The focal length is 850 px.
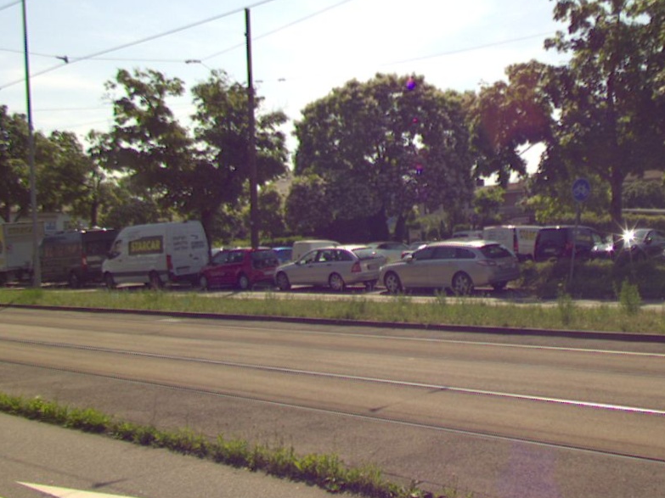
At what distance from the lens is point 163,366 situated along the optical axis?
39.1 ft

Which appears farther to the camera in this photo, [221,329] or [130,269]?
[130,269]

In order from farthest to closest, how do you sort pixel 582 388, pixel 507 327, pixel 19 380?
pixel 507 327 → pixel 19 380 → pixel 582 388

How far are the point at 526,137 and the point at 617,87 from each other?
3.51 m

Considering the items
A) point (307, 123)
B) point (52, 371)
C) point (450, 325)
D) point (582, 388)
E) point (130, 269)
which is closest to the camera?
point (582, 388)

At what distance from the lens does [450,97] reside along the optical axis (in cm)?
6325

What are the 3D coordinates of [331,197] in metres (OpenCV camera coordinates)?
(0.05, -3.45, 58.35)

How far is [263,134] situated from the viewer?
36375 mm

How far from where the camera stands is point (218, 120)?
39.3 meters

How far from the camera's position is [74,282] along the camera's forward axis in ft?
130

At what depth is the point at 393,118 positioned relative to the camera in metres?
60.1

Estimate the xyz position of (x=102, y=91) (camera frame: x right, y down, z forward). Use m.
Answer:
(-10.16, -6.87, 39.19)

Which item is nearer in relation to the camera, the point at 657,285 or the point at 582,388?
the point at 582,388

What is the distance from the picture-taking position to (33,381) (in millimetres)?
10945

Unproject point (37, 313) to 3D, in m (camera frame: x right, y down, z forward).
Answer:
(-8.03, 1.74, 24.29)

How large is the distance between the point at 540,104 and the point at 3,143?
37.2m

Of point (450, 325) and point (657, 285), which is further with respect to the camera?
point (657, 285)

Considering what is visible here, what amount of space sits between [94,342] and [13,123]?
41074 mm

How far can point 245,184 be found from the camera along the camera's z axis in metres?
39.9

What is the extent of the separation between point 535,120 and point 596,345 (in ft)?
49.4

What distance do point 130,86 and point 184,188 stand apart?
226 inches

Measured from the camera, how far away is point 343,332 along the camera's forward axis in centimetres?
1468

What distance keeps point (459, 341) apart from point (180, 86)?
28.9 metres
